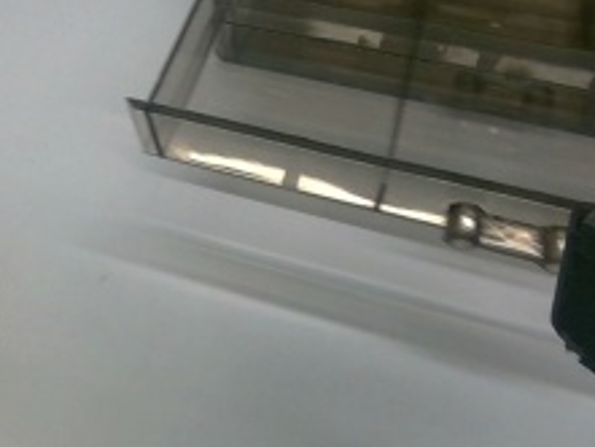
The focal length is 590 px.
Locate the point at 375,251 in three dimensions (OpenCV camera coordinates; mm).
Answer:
(27, 10, 214)

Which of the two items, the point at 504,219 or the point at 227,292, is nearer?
the point at 504,219

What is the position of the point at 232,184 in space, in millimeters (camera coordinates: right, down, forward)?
(-25, -15, 225)

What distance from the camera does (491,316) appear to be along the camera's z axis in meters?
0.20

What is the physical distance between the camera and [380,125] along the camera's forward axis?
0.806ft

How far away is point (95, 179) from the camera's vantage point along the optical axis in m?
0.22

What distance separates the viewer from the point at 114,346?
18.8 cm

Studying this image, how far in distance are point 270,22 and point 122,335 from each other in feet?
0.42

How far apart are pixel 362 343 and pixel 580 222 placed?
11.3 centimetres

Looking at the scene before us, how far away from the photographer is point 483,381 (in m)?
0.19

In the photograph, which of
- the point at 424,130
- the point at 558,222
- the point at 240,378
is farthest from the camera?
the point at 424,130

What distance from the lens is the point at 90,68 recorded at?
25.4 centimetres

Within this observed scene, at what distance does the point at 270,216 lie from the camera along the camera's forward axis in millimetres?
219

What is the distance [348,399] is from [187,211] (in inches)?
3.43

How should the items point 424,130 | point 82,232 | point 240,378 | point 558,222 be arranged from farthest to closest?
point 424,130, point 82,232, point 240,378, point 558,222

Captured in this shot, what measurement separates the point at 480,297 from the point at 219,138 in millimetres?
103

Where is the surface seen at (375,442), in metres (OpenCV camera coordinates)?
(0.022, 0.064, 0.179)

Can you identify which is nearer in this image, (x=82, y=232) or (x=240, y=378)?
(x=240, y=378)

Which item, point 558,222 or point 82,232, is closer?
point 558,222

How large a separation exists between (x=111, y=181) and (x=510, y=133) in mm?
160

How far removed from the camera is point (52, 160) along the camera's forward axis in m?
0.23

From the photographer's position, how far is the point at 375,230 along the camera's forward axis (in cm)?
21.9

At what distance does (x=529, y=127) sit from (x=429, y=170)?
0.336 ft
